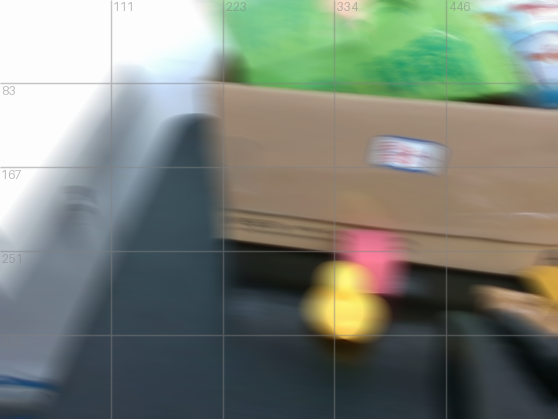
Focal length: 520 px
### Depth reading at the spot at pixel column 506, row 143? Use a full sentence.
The distance from the camera to the spot at pixel column 506, row 143 comes out to 34 centimetres.

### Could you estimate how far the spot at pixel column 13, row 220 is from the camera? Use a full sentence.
From where the picture was taken, the spot at pixel column 13, row 220 is about 38 centimetres away.

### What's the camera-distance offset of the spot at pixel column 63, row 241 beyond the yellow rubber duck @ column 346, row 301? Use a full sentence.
The depth of the spot at pixel column 63, row 241 minus the depth of the yellow rubber duck @ column 346, row 301 comes out to 28 centimetres.

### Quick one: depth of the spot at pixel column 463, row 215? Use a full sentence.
In camera coordinates, the spot at pixel column 463, row 215 has a depth of 39 centimetres.

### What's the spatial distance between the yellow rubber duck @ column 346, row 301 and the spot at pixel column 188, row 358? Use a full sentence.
Going straight from the yellow rubber duck @ column 346, row 301 to the spot at pixel column 188, row 358 covers 12 centimetres.

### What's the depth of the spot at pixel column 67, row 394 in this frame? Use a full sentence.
The depth of the spot at pixel column 67, row 394 is 34 centimetres.

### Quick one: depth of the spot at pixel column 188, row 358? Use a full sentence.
The spot at pixel column 188, row 358 sits 36 centimetres from the camera.

